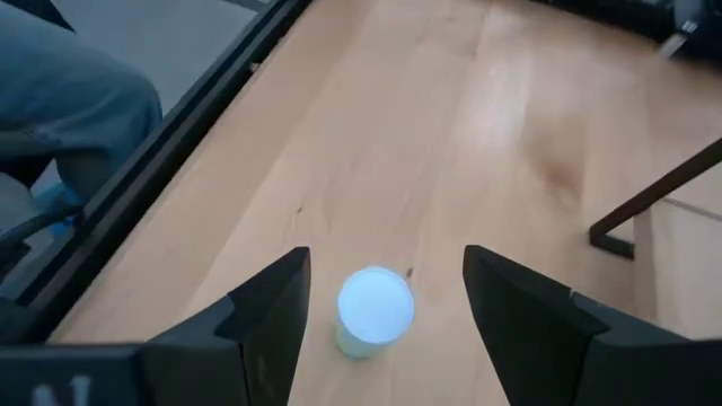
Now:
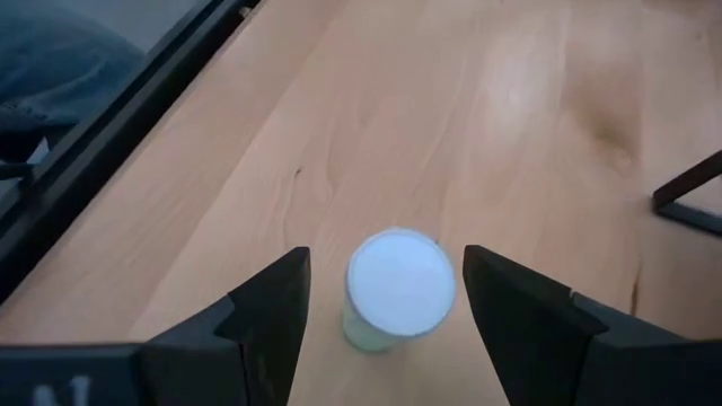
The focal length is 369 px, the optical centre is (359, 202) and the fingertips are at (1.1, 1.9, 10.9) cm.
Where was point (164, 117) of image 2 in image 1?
[185, 165]
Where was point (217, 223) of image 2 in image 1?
[232, 256]
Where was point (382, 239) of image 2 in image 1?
[364, 274]
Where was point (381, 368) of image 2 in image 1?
[364, 373]
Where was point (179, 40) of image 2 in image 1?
[201, 94]
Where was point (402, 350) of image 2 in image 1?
[380, 357]
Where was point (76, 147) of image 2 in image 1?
[117, 190]
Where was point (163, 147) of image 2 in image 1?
[186, 191]
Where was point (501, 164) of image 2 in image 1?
[467, 203]
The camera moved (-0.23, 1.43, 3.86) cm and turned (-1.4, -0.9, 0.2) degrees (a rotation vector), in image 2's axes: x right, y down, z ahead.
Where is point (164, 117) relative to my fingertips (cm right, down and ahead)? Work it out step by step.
Match in image 1: (185, 165)
Lens distortion: small
Without the rotation = (185, 165) rotated by (1.4, 0.9, -0.2) degrees = (191, 157)
Disparity in y = 157 - 117 = 40 px
Pixels from centre = 157 - 202 = -45 px
Depth = (focal length * move down - pixels from centre * move ahead) / disparity = (369 * 1.43 - (-45) * 3.86) / 40 = (527.67 - (-173.7)) / 40 = 701.37 / 40 = 17.5 cm
Right of the camera = (x - centre x) * depth / focal length = (164 - 359) * 17.5 / 369 = -9.2 cm
Down from the camera = (y - centre y) * depth / focal length = (117 - 202) * 17.5 / 369 = -4.0 cm
From the fingertips = (right, down, depth) - fingertips = (-9.2, -4.0, 17.5) - (1.1, 1.9, 10.9) = (-10.3, -5.9, 6.6) cm
Is that point where the fingertips would close? no
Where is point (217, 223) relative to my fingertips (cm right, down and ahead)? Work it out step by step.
Match in image 1: (232, 256)
Lens distortion: small
Without the rotation = (232, 256) rotated by (1.4, 0.9, -0.2) degrees = (239, 247)
Disparity in y = 247 - 223 = 24 px
Pixels from centre = 247 - 202 = 45 px
Depth = (focal length * move down - pixels from centre * move ahead) / disparity = (369 * 1.43 - 45 * 3.86) / 24 = (527.67 - 173.7) / 24 = 353.97 / 24 = 14.7 cm
Right of the camera = (x - centre x) * depth / focal length = (217 - 359) * 14.7 / 369 = -5.7 cm
Down from the camera = (y - centre y) * depth / focal length = (223 - 202) * 14.7 / 369 = 0.8 cm
From the fingertips = (right, down, depth) - fingertips = (-5.7, 0.8, 14.7) - (1.1, 1.9, 10.9) = (-6.8, -1.1, 3.8) cm
Is that point where the fingertips would close? no
